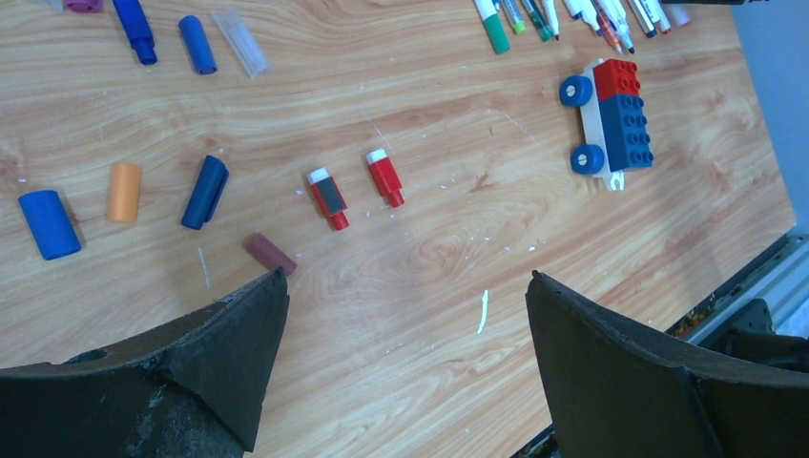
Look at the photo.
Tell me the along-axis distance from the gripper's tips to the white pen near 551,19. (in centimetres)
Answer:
31
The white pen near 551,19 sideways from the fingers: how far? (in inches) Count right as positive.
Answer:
5
